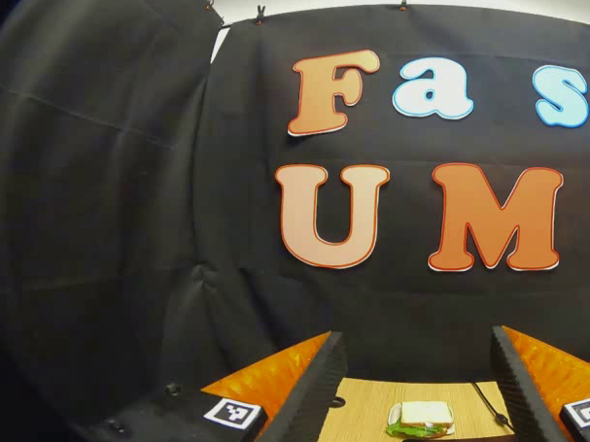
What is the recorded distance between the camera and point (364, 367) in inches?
30.31

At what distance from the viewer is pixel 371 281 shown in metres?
0.76

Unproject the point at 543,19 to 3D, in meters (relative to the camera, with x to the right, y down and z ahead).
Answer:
(0.778, -0.812, 0.592)

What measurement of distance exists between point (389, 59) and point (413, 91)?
0.16 meters

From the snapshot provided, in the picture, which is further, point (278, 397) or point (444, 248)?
point (444, 248)

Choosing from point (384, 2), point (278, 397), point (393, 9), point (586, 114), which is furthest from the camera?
point (384, 2)

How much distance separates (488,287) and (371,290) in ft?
0.98

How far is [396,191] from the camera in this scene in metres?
0.74

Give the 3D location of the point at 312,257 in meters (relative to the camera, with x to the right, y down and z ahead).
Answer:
(0.043, 0.110, 0.822)

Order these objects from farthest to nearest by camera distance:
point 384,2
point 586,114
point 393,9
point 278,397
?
1. point 384,2
2. point 393,9
3. point 586,114
4. point 278,397

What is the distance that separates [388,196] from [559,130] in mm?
532

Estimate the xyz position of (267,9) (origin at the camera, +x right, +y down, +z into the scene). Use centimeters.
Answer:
(-23.3, -104.7, 111.2)

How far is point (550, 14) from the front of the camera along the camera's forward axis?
28.97 inches

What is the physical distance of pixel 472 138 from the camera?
67.6 cm

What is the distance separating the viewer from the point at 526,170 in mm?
608

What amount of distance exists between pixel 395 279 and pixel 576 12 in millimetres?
1666

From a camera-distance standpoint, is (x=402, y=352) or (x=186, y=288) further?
(x=186, y=288)

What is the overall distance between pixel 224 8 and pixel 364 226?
1.44 metres

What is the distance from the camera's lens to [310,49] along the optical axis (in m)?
0.90

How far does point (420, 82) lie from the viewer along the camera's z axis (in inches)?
29.59

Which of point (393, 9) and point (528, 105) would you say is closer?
point (528, 105)

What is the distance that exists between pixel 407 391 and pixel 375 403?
95mm

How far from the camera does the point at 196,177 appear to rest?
912 mm
